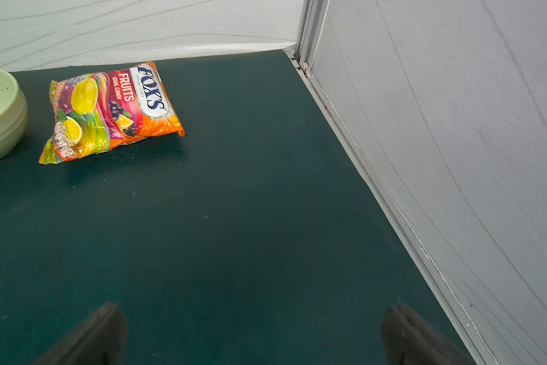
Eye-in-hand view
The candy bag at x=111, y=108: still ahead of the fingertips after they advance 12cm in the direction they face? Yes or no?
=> yes
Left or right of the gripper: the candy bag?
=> left
